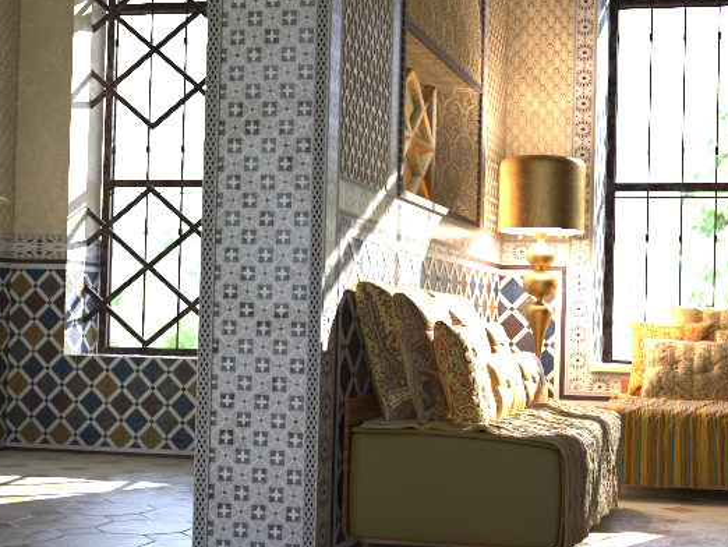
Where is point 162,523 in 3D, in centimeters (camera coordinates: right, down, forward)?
(-131, 165, 824)

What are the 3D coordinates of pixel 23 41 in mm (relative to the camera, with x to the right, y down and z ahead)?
(-3447, -2360, 13083)

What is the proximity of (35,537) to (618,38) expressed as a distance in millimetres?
7536

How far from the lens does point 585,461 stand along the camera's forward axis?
7090 mm

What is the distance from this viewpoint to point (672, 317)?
10.8 meters

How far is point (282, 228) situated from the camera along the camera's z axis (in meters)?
6.75

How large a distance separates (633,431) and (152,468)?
4462 mm

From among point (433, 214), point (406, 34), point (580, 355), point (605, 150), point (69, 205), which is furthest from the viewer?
point (69, 205)

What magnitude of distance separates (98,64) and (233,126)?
697cm

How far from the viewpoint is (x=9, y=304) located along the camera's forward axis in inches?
510

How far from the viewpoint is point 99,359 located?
12641 millimetres

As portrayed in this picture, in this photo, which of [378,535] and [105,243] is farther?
[105,243]

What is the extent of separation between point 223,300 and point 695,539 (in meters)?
3.43

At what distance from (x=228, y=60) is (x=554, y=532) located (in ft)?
10.3

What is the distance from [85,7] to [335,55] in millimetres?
6947

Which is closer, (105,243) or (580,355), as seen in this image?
(580,355)

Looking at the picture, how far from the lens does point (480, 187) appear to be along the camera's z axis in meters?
10.4

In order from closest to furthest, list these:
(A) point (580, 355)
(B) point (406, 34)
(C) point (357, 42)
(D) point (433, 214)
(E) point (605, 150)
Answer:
(C) point (357, 42) → (B) point (406, 34) → (D) point (433, 214) → (A) point (580, 355) → (E) point (605, 150)

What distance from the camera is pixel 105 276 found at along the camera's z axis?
13354 millimetres

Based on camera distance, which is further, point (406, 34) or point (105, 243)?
point (105, 243)

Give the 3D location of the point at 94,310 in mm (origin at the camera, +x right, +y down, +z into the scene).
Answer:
(-2766, 388, 13104)

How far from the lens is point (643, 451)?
967 cm

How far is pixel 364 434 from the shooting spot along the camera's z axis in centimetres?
696
